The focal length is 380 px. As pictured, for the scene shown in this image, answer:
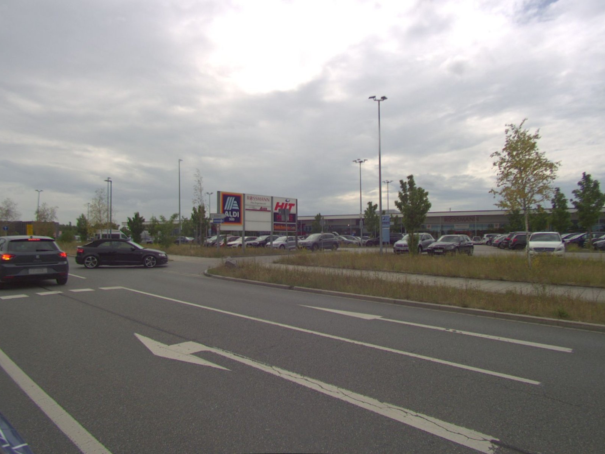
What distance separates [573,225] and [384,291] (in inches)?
1390

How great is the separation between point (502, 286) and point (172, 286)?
987 cm

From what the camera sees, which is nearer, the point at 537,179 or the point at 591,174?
the point at 537,179

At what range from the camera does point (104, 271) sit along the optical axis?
16694 millimetres

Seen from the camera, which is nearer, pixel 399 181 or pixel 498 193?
pixel 498 193

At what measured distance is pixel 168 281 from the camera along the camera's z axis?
12923mm

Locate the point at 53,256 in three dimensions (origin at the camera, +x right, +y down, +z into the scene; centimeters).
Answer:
(-705, 82, 1042)

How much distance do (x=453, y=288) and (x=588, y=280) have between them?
182 inches

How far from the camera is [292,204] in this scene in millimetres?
32268

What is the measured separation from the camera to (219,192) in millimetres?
27039

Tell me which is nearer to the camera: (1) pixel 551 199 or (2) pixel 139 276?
(1) pixel 551 199

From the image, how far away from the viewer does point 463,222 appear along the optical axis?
78.9m

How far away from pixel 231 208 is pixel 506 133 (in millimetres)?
18726

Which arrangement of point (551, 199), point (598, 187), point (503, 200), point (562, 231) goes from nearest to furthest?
1. point (551, 199)
2. point (503, 200)
3. point (598, 187)
4. point (562, 231)

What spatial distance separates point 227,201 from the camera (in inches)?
1082

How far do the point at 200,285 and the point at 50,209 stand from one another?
190ft

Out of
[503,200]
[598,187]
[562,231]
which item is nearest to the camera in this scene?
[503,200]

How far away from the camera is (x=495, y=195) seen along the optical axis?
13.7 meters

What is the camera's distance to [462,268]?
1692 centimetres

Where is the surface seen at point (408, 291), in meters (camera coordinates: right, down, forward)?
(2.59, 1.52, 9.33)

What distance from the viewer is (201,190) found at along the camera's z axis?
3051cm

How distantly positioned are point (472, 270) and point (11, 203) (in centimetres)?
7793

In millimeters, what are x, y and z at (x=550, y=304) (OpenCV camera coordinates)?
(5388, 1637, 8422)
